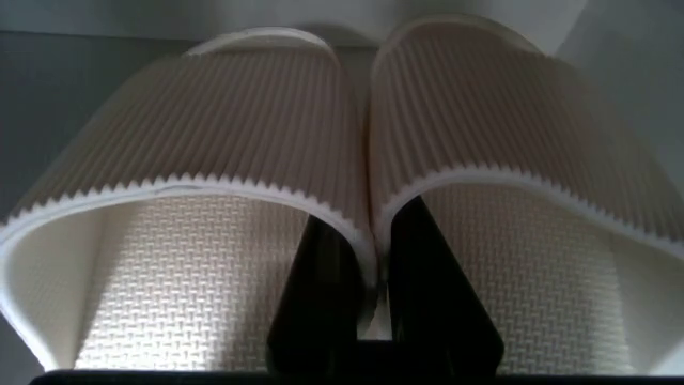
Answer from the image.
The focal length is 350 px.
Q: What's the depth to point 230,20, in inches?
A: 10.2 in
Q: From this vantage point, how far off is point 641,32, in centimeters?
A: 18.5 cm
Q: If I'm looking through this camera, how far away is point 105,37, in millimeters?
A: 271 mm
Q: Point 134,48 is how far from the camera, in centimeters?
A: 26.3 cm
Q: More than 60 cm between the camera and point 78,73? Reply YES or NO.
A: NO
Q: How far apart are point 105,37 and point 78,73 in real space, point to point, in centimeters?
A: 4.6 cm
